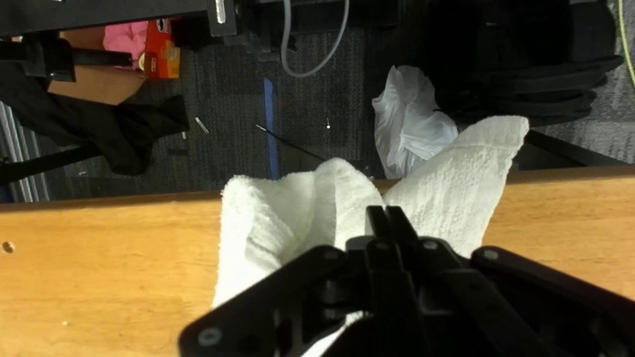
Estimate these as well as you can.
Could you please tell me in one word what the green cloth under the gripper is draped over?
White
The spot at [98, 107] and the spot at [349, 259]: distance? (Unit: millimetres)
Roughly 1239 millimetres.
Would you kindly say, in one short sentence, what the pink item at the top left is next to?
The pink item is next to a red and orange box.
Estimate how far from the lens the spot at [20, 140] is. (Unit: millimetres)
Roughly 1251 millimetres.
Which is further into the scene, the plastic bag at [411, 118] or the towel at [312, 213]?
The plastic bag.
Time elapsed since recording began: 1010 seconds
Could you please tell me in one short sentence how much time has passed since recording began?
1010 seconds have passed since recording began.
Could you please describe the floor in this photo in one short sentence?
The floor is covered in dark grey carpet.
